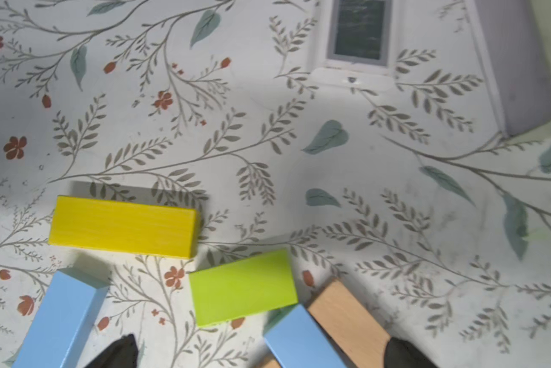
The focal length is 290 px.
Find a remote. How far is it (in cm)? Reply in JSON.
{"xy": [357, 21], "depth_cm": 19.0}
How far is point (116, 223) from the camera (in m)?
0.176
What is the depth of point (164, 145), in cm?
19.9
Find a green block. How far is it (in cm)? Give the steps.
Location: (242, 286)
Edge pixels: (193, 301), (292, 275)
Size in pixels = √((292 - 193)² + (301 - 275)²) = 102 px
Physical size ≈ 6.0 cm
Depth = focal length · physical size / size in pixels = 290 · 6.0 / 102 = 17.1 cm
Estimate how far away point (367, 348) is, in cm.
16.4
